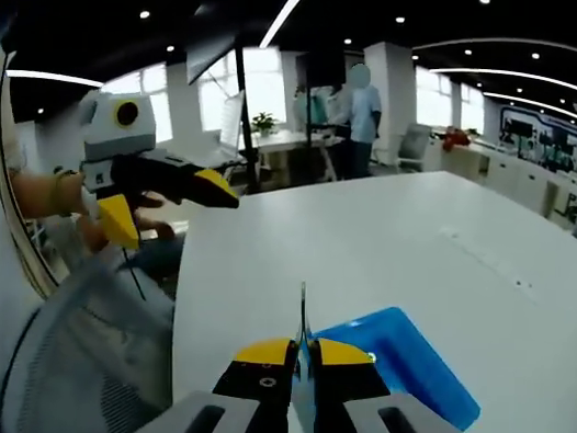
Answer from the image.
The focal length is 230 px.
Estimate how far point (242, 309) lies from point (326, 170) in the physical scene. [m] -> 2.169 meters
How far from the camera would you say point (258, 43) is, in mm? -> 3216 millimeters
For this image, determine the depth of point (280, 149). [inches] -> 78.3 inches
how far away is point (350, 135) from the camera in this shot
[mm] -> 2130 millimeters
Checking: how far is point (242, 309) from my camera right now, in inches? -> 12.6 inches
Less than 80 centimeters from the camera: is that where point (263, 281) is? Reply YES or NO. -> YES
